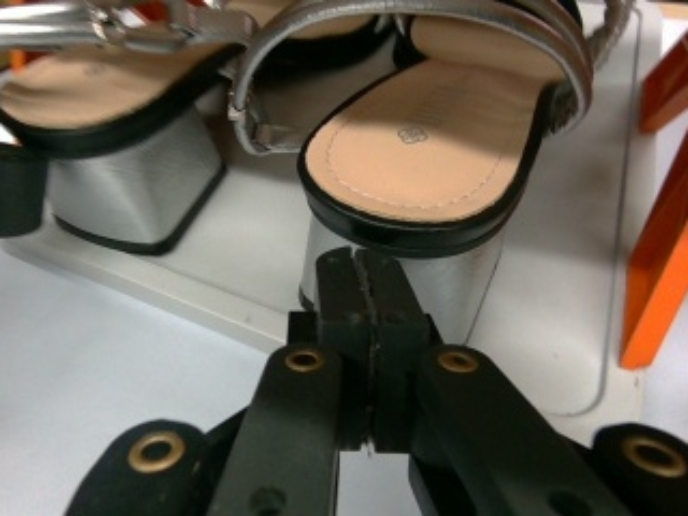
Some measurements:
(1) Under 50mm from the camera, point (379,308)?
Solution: no
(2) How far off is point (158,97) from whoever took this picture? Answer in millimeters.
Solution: 132
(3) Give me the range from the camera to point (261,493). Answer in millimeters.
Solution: 46
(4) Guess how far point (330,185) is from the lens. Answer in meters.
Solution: 0.091
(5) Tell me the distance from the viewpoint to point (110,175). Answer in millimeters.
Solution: 138
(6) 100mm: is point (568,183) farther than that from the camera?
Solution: yes
